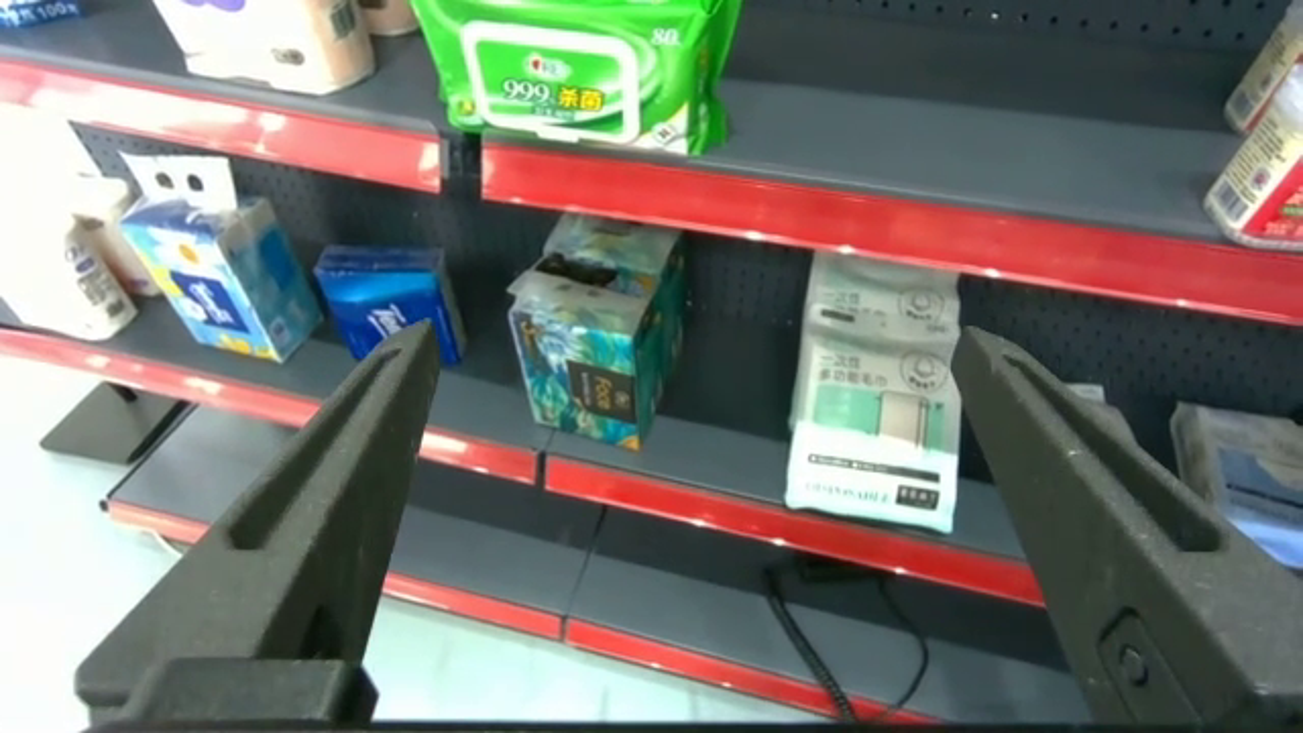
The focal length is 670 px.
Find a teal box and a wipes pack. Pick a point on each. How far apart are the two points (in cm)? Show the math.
Teal box: pixel (597, 336), depth ≈ 65.3 cm
Wipes pack: pixel (581, 70), depth ≈ 41.4 cm
Difference in the image plane ≈ 15.0 cm
Depth difference = 65.3 - 41.4 = 23.9 cm
Distance = √(difference in the image plane² + depth difference²) = √(15.0² + 23.9²) = 28.2 cm
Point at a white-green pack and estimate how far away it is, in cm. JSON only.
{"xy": [876, 408], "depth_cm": 72.7}
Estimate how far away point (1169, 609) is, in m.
0.072
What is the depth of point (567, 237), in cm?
72.2
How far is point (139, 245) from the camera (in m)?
0.772
